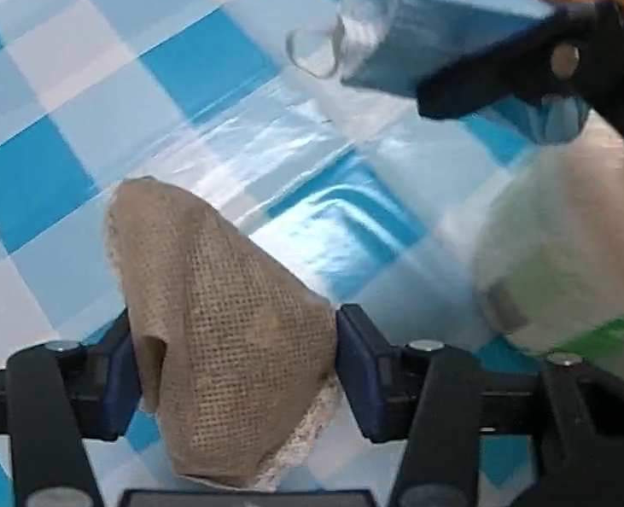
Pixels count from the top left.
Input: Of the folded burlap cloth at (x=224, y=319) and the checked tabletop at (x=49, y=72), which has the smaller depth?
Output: The folded burlap cloth
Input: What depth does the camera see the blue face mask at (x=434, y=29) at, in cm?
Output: 13.3 cm
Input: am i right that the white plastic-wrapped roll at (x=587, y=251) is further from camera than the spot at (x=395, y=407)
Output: Yes
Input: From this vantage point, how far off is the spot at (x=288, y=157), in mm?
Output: 303 mm
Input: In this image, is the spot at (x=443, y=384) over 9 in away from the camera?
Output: No
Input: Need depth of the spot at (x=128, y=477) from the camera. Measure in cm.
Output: 25.1 cm
